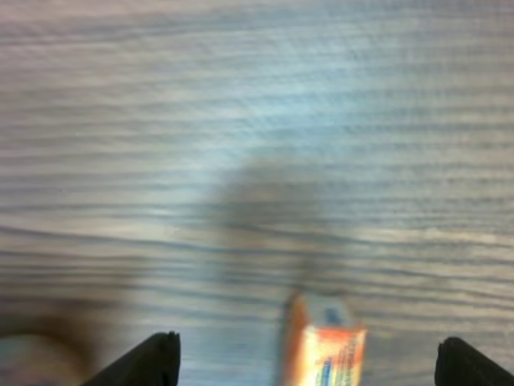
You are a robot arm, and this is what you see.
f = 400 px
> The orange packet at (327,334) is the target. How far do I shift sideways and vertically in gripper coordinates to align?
6 mm right / 31 mm down.
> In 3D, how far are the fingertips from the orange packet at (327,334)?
52 mm.
